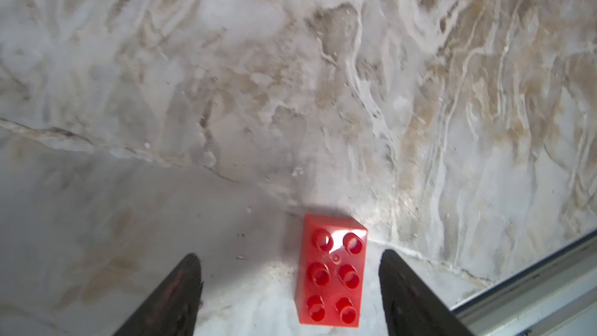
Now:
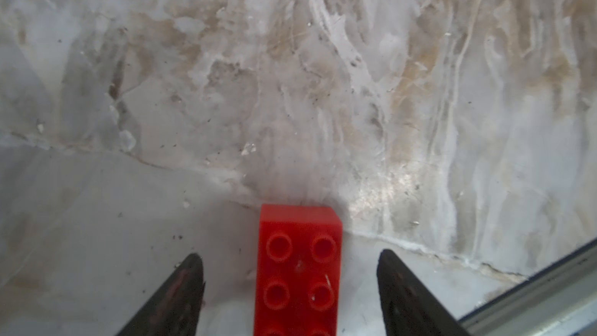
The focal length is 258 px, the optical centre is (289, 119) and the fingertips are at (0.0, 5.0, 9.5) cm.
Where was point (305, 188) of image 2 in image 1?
[336, 203]
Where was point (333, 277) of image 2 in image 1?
[360, 268]
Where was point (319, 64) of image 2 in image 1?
[351, 114]
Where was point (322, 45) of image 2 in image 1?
[353, 100]
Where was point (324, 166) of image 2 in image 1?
[351, 188]
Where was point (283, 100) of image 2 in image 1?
[324, 138]
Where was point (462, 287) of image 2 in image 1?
[447, 287]
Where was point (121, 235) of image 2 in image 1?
[199, 230]
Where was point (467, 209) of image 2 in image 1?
[451, 228]
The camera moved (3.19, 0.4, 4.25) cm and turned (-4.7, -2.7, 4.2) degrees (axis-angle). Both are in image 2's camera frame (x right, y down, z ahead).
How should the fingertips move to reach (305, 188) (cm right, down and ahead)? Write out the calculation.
In image 1: (336, 203)
Lens distortion: small
Without the rotation = (336, 203) rotated by (4.7, 2.7, -4.2) degrees = (353, 177)
Disparity in x = 353 - 305 = 48 px
Pixels from centre = 353 - 289 = 64 px
Depth = (focal length · move right - pixels from centre · move ahead) / disparity = (258 · 3.19 - 64 · 4.25) / 48 = (823.02 - 272) / 48 = 551.02 / 48 = 11.5 cm
Right of the camera ≈ 0.7 cm
Down from the camera ≈ 2.9 cm
Offset = (right, down, depth) - fingertips = (0.7, 2.9, 11.5) - (0.0, 5.0, 9.5) = (0.7, -2.1, 2.0) cm
Is that point where the fingertips would close? no
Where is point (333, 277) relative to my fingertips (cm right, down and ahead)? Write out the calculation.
In image 1: (360, 268)
Lens distortion: small
Without the rotation = (360, 268) rotated by (4.7, 2.7, -4.2) degrees = (380, 237)
Disparity in x = 380 - 333 = 47 px
Pixels from centre = 380 - 289 = 91 px
Depth = (focal length · move right - pixels from centre · move ahead) / disparity = (258 · 3.19 - 91 · 4.25) / 47 = (823.02 - 386.75) / 47 = 436.27 / 47 = 9.3 cm
Right of the camera ≈ 1.6 cm
Down from the camera ≈ 5.3 cm
Offset = (right, down, depth) - fingertips = (1.6, 5.3, 9.3) - (0.0, 5.0, 9.5) = (1.6, 0.3, -0.2) cm
Is that point where the fingertips would close? yes
